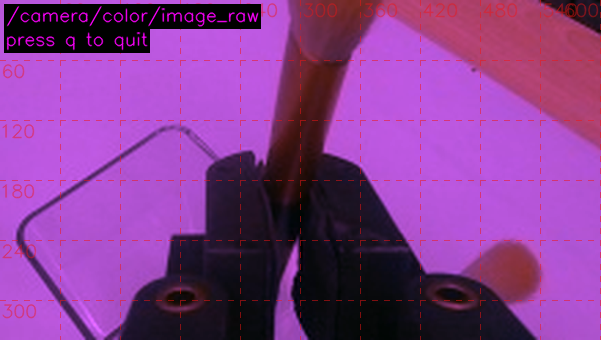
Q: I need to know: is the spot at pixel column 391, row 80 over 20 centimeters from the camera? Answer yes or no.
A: yes
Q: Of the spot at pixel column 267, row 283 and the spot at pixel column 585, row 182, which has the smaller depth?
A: the spot at pixel column 267, row 283
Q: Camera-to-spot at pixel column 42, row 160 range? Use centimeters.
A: 29.9 centimeters
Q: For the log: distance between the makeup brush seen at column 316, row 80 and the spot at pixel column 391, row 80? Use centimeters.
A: 27.0 centimeters
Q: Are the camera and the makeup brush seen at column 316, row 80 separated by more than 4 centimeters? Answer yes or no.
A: yes
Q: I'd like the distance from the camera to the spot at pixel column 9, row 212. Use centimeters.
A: 28.1 centimeters
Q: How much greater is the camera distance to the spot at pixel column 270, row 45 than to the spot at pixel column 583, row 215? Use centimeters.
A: 5.6 centimeters
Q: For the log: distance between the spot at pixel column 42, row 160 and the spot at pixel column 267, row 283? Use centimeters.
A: 25.9 centimeters
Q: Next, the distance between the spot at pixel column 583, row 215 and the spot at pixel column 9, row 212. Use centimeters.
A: 27.6 centimeters
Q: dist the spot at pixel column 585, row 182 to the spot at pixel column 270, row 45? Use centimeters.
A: 18.1 centimeters
